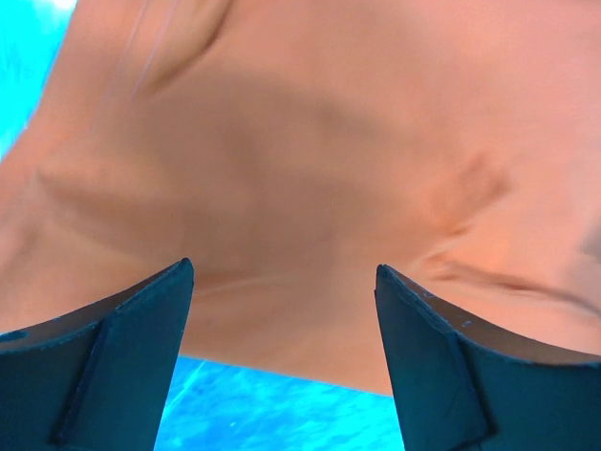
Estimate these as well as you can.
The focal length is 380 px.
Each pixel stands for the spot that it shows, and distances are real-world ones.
The spot at pixel [81, 215] from the spot at pixel [537, 245], distance?
Answer:
29.3 cm.
How far back from the lens is the spot at pixel [379, 419]?
Answer:
28.6 cm.
Please tell me whether the spot at pixel [541, 64] or the spot at pixel [92, 220] is farther from the camera.
Answer:
The spot at pixel [541, 64].
distance camera the spot at pixel [537, 245]
Answer:
27.3 cm.
Tell me the distance from the viewpoint to the spot at pixel [81, 215].
Answer:
16.4 cm.
The spot at pixel [164, 207] is how far from the camera?
Answer:
17.5 cm.
Guess how far the spot at pixel [380, 360] is from the lens.
Answer:
26.3 cm.
Can you estimate how far the spot at pixel [380, 360] is from the spot at pixel [92, 220]?
Answer:
20.3 cm.
